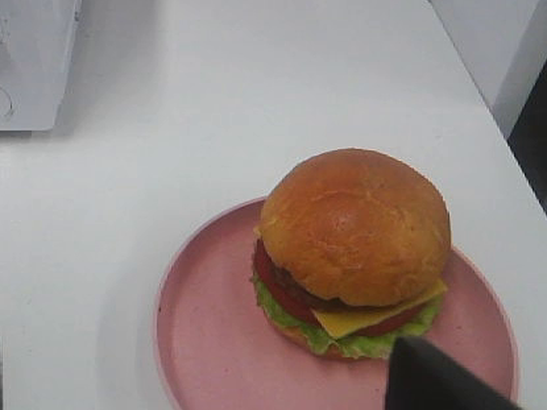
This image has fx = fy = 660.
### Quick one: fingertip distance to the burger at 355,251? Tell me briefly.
About 0.234 meters from the burger at 355,251.

